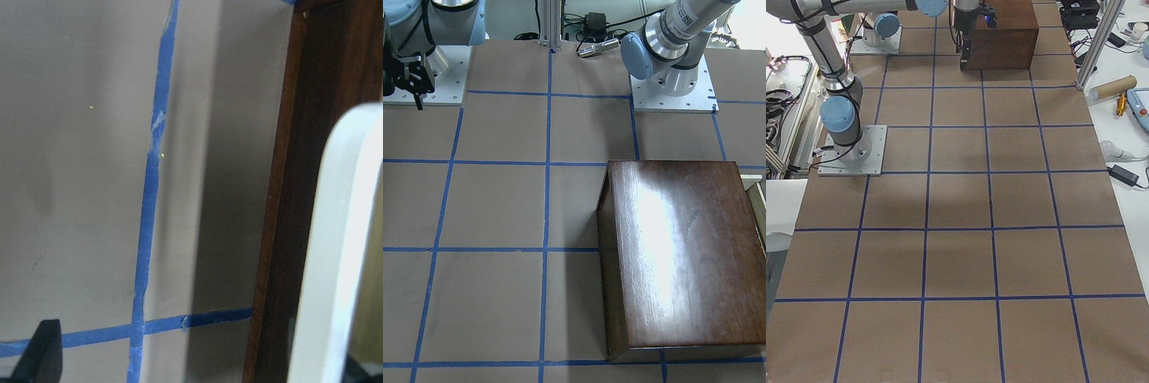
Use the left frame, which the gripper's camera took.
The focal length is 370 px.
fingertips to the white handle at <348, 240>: right: 5.5 centimeters; up: 4.6 centimeters; back: 3.4 centimeters
